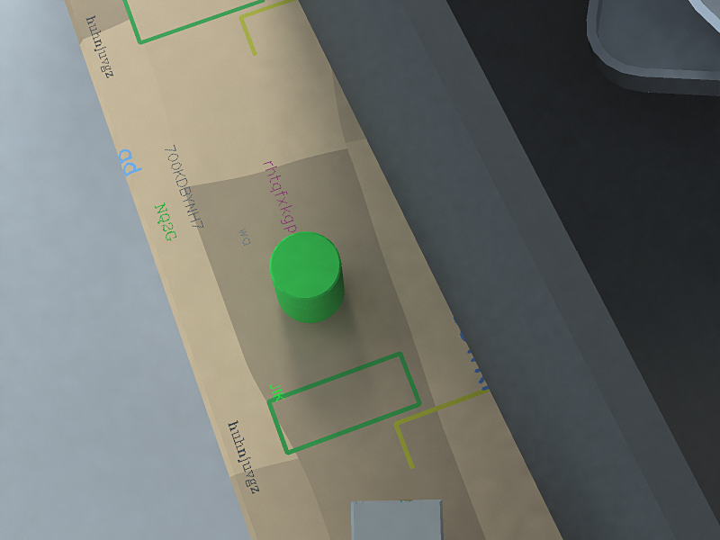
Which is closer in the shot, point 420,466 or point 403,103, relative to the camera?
point 403,103

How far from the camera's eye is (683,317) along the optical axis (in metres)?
0.557

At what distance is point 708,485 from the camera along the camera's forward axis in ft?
1.773

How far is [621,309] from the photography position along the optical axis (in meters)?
0.559

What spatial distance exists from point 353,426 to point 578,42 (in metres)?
0.166

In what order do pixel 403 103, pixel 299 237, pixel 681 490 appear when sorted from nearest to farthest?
pixel 681 490, pixel 403 103, pixel 299 237

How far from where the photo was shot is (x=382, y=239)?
0.571 m

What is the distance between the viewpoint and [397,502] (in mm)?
453

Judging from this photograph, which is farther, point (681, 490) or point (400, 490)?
point (400, 490)

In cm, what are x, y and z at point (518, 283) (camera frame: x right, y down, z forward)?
(4.2, 0.4, 42.1)

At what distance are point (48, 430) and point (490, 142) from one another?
0.953 metres

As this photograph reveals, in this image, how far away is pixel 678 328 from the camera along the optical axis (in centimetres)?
55.6

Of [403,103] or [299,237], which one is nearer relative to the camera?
[403,103]

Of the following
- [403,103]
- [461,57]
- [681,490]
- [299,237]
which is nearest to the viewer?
[681,490]

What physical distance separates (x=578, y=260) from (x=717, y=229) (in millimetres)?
191

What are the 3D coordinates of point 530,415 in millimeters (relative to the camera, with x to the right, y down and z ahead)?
(53, 45, 494)

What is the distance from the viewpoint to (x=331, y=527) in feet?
1.780

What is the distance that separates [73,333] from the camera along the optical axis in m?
1.316

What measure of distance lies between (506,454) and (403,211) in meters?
0.094

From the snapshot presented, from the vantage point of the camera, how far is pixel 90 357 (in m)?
1.310

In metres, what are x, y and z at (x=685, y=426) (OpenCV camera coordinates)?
(0.112, 0.054, 0.546)

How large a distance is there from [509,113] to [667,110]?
0.057m

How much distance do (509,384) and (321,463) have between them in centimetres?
8.0
